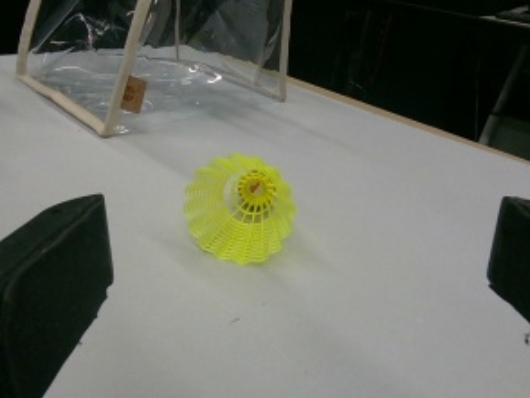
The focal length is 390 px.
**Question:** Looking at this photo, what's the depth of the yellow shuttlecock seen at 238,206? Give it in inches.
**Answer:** Approximately 10.3 inches.

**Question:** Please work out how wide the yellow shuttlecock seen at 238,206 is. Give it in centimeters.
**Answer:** Approximately 6.3 centimeters.

